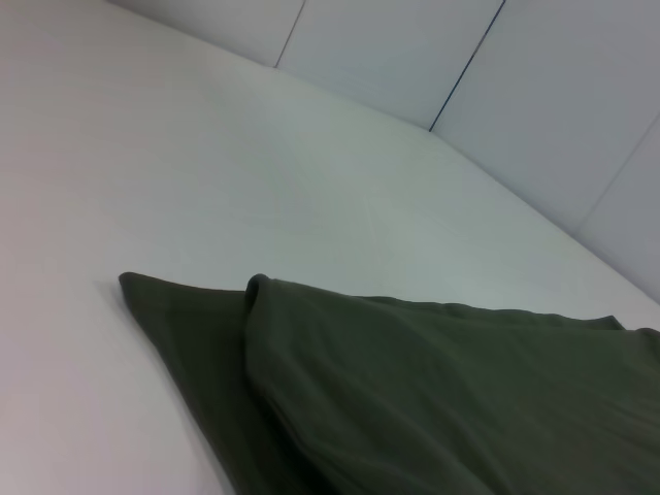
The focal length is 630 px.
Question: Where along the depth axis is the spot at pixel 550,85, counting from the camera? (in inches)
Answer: 43.0 in, roughly.

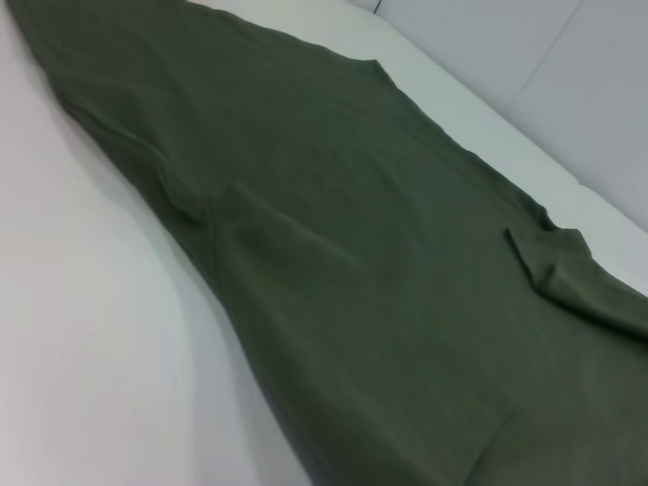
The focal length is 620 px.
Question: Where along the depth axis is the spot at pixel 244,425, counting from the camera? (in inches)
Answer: 10.1 in, roughly.

